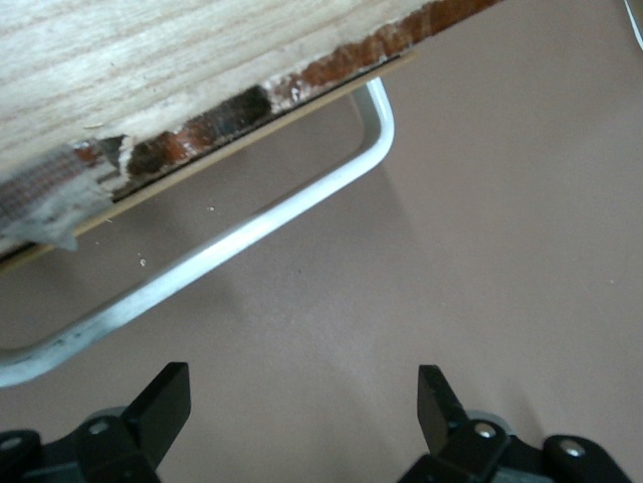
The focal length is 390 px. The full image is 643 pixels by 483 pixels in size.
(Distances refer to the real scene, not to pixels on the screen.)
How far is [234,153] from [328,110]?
7.9 cm

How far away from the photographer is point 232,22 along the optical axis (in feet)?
0.51

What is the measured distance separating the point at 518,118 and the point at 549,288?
0.549ft

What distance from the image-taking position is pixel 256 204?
268 millimetres

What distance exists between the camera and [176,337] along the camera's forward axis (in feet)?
0.81

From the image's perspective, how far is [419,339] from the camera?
0.32 m

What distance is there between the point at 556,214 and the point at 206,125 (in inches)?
15.23

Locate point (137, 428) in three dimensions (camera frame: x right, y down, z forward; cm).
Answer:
(-5.5, 5.4, 11.4)

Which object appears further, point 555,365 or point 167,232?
point 555,365

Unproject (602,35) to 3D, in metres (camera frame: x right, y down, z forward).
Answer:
(0.296, -0.224, 0.413)

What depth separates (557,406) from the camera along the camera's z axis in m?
0.39

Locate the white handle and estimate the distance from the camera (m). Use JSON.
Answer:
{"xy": [231, 242], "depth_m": 0.135}

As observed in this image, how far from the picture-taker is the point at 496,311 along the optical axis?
1.162ft

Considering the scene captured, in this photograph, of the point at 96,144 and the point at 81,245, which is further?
the point at 81,245

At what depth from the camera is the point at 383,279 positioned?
30.7cm

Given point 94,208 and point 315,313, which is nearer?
point 94,208

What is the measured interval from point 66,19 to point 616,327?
0.53 meters

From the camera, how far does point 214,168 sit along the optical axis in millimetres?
257
